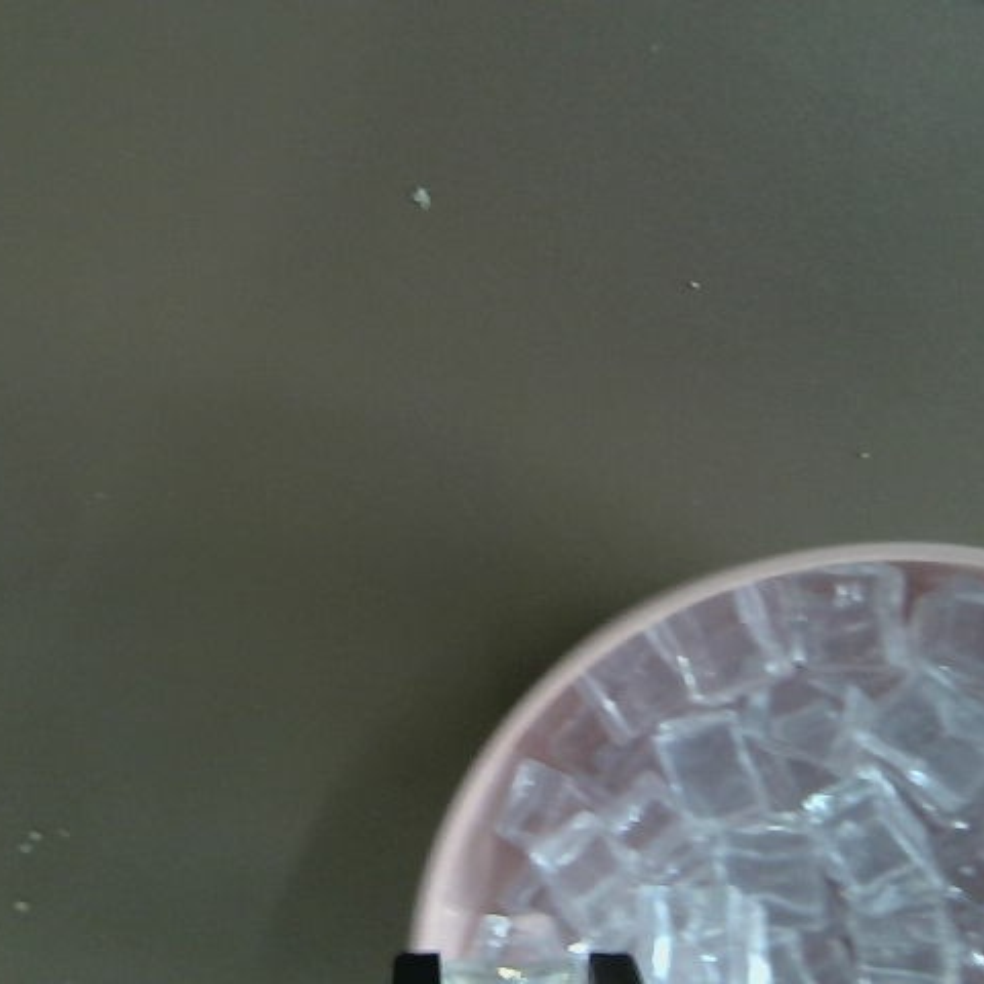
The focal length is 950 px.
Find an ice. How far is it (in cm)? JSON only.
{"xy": [952, 749], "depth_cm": 21.6}
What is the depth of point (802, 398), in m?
0.278
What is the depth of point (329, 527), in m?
0.294
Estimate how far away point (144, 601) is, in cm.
30.1
